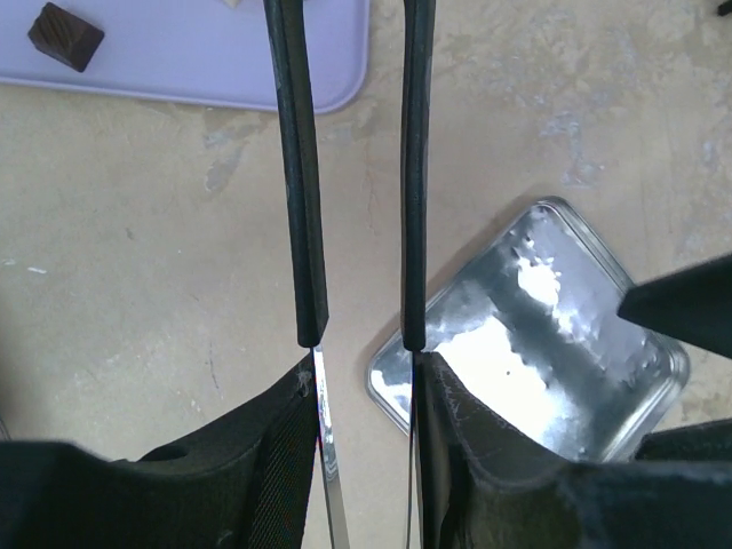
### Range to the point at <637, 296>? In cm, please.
About 17.4 centimeters.

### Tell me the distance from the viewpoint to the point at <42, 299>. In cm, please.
Somewhere near 29.7 centimeters.

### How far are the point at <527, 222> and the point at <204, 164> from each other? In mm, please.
It comes to 213 millimeters.

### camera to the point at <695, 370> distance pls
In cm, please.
Estimated at 35.9 centimeters.

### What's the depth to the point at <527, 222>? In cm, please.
About 33.1 centimeters.

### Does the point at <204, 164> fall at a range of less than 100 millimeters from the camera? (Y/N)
N.

